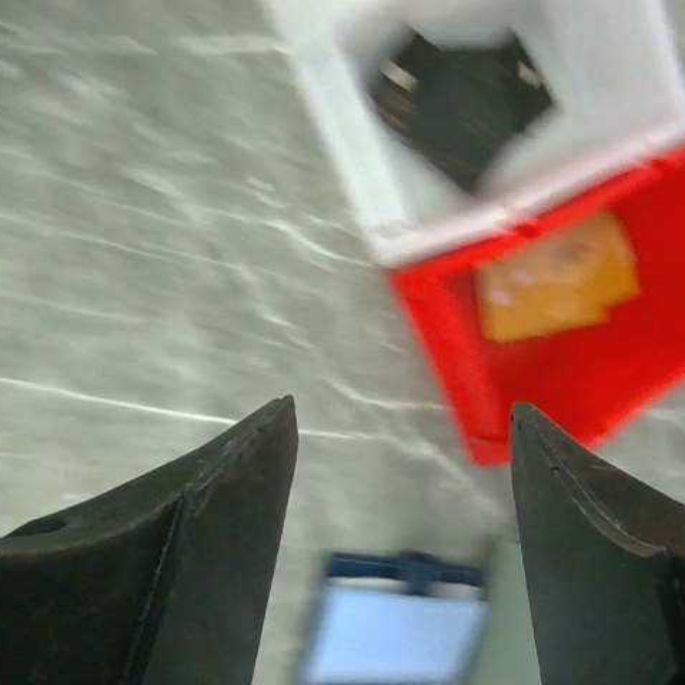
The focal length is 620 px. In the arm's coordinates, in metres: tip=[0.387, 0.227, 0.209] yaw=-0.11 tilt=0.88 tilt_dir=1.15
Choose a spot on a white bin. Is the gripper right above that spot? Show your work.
White bin: at (600, 42)
Where the gripper would land: (290, 360)
Offset right in the picture ≈ 0.171 m
Offset up in the picture ≈ 0.180 m
Picture right, in the arm's axes = (cos(yaw), sin(yaw)) = (cos(-0.11), sin(-0.11)) = (0.994, -0.110)
Picture up, in the arm's axes = (-sin(yaw), cos(yaw)) = (0.110, 0.994)
Move = offset right × picture right + offset up × picture up = 0.171 × (0.994, -0.110) + 0.180 × (0.110, 0.994) = (0.190, 0.160) m
Goal = tip + move = (0.387, 0.227) + (0.190, 0.160) = (0.577, 0.387) m
Length of the move = √(0.190² + 0.160²) = 0.248 m
Lined up (within 0.02 m)? 0.248 ≥ 0.02, so no
